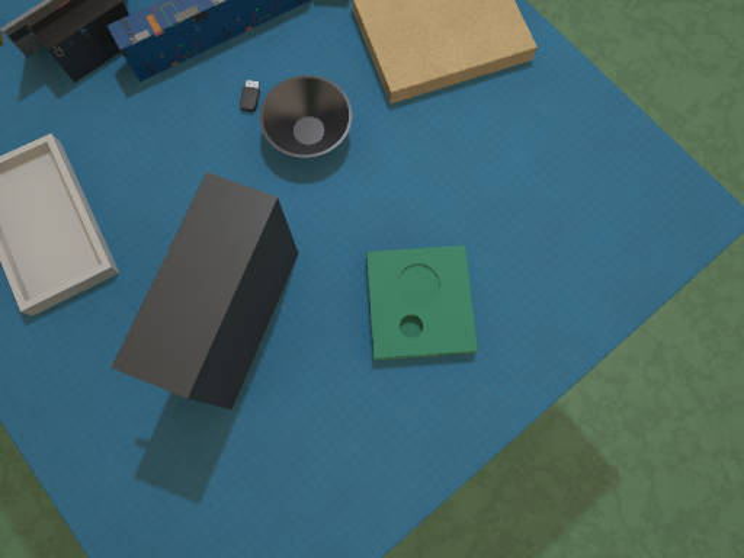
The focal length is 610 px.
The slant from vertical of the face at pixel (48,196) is 90 deg.
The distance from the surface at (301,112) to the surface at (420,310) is 25.3 centimetres.
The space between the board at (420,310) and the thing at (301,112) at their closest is 10.9 centimetres.
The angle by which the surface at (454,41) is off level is 0 deg.
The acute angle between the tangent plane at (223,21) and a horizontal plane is 90 deg.
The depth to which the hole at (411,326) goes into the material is 1.2 centimetres.
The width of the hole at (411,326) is 2.3 centimetres.
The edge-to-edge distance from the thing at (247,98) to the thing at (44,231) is 18.7 centimetres.
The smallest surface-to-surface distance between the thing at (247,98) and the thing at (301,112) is 3.0 centimetres.
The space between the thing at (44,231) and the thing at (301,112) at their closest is 19.4 centimetres.
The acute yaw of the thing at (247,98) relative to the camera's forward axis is 7 deg.
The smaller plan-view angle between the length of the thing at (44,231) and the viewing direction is 29 deg.
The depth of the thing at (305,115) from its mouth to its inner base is 3.1 centimetres.
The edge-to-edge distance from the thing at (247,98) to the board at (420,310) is 20.5 centimetres.
